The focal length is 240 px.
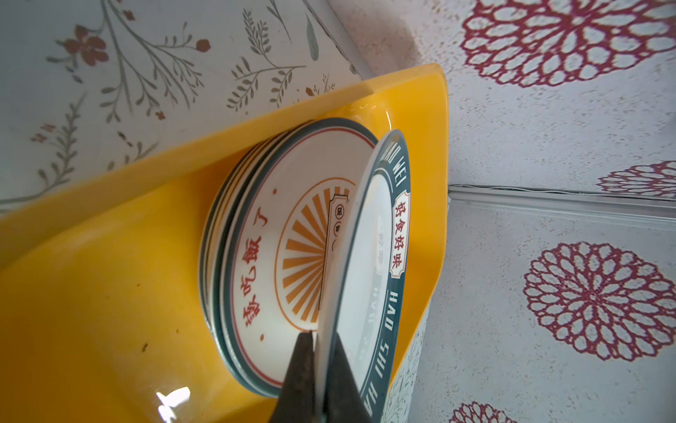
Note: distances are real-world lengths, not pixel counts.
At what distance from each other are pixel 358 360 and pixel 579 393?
613 mm

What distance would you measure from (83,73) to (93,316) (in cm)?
10.3

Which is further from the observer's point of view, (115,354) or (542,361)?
(542,361)

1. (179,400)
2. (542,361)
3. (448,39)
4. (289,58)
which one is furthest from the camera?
(542,361)

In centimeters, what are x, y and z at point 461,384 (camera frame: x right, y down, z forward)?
(35.1, 39.8, 57.5)

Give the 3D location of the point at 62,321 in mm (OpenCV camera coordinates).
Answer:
(-110, 45, 101)

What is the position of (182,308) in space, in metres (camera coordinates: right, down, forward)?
(-0.081, 0.056, 0.142)

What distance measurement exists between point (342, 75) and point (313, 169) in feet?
0.416

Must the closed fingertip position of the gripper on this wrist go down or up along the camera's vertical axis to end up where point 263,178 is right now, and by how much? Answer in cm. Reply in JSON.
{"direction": "up", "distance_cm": 6.6}

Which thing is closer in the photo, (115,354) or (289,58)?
(115,354)

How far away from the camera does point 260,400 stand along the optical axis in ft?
0.654

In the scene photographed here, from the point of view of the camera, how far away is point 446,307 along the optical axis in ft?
2.061

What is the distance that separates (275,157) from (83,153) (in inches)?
3.33

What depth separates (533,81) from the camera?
0.890ft

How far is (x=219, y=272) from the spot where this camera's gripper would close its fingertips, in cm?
5.3

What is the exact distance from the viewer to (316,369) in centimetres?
7.2

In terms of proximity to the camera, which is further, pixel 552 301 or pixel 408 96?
pixel 552 301

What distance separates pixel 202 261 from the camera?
0.126 meters

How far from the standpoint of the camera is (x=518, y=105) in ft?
1.024

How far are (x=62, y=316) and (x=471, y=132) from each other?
502 mm

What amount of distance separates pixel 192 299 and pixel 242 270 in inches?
1.98

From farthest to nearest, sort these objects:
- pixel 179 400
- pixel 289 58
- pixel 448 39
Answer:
1. pixel 448 39
2. pixel 289 58
3. pixel 179 400

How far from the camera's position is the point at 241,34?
5.96 inches

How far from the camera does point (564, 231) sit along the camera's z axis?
0.519 meters

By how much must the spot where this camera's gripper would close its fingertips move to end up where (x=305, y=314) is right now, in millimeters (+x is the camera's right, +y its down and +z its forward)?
(-9, 21, 78)

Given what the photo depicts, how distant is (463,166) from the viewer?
52.9 centimetres

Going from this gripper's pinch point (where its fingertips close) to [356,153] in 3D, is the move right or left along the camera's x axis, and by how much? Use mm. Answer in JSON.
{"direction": "right", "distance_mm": 30}
